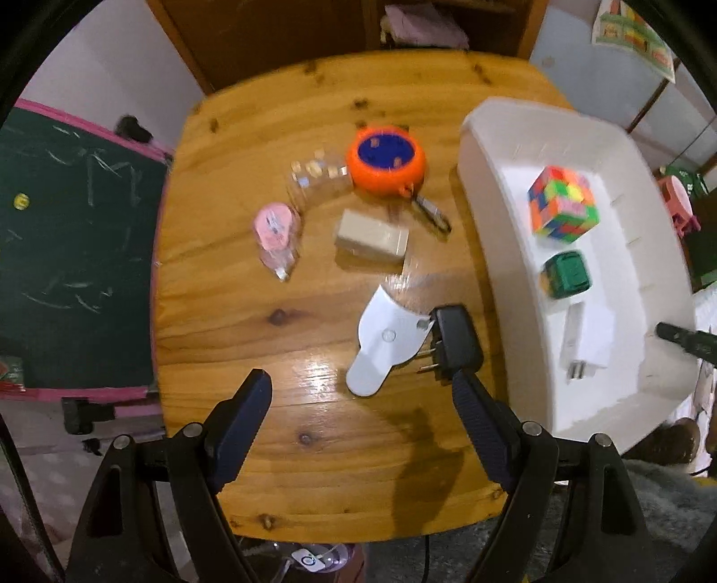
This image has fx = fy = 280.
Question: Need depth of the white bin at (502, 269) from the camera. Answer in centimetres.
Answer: 19.3

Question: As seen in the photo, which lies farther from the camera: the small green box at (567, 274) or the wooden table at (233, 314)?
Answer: wooden table

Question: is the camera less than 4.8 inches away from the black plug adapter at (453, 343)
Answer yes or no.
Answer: no

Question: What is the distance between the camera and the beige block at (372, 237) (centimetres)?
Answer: 20.6

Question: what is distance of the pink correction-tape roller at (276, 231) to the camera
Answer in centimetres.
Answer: 23.9

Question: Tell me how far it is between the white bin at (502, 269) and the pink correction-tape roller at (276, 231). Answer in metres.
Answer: 0.197

